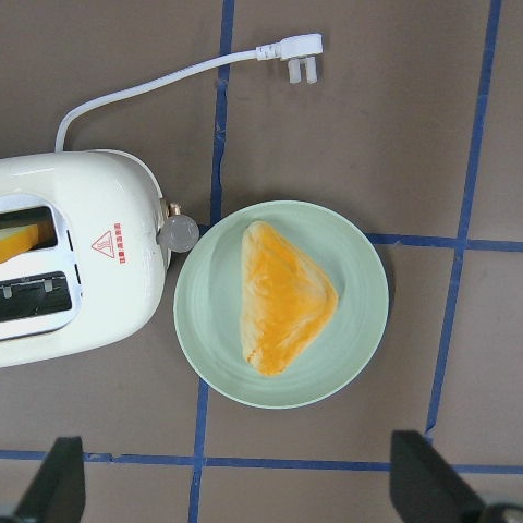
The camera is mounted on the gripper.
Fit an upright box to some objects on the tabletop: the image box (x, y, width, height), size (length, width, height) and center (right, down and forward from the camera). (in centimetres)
1. light green plate: [174, 202, 215, 207], [19.6, 19.4, 1.9], [1.7, 4.2, 48.5] cm

